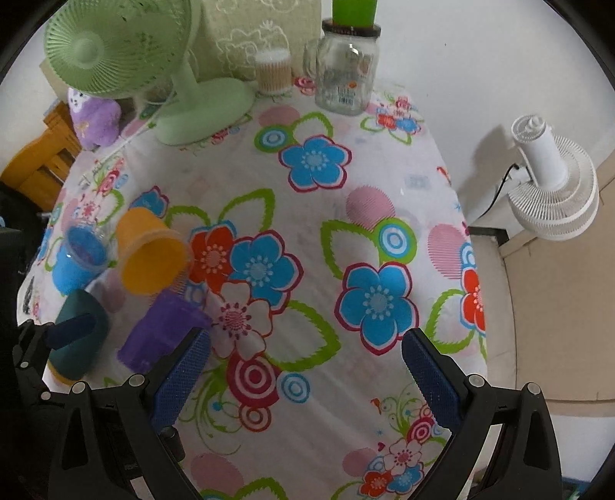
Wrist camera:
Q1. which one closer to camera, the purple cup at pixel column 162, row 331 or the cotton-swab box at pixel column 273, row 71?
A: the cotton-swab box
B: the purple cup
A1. B

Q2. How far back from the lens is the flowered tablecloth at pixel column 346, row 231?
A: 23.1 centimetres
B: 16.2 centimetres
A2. A

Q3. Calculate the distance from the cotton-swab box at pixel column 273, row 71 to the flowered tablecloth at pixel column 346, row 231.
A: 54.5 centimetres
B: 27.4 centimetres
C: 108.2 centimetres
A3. B

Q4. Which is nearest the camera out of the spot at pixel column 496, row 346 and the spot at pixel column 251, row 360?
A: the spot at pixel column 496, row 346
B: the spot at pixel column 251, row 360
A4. B

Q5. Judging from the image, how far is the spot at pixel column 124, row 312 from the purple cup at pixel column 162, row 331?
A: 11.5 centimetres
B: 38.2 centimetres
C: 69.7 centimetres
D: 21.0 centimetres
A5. A

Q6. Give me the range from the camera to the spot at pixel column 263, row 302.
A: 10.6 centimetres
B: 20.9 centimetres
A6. B

